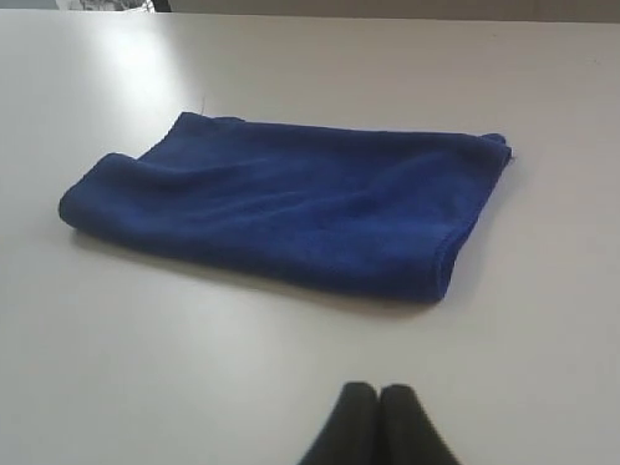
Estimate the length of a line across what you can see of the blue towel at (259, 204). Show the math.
Actual size: about 29.7 cm
Edges: (66, 191), (477, 220)
Apparent size = sqrt((477 - 66)^2 + (220 - 191)^2) = 412 px
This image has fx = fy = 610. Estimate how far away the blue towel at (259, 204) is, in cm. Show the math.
Depth = focal length * actual size / apparent size = 610 * 29.7 / 412 = 44.0 cm
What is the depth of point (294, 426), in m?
0.30
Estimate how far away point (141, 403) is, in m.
0.32
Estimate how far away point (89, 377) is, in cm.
34.2
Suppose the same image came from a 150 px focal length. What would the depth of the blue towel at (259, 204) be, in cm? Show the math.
Depth = focal length * actual size / apparent size = 150 * 29.7 / 412 = 10.8 cm
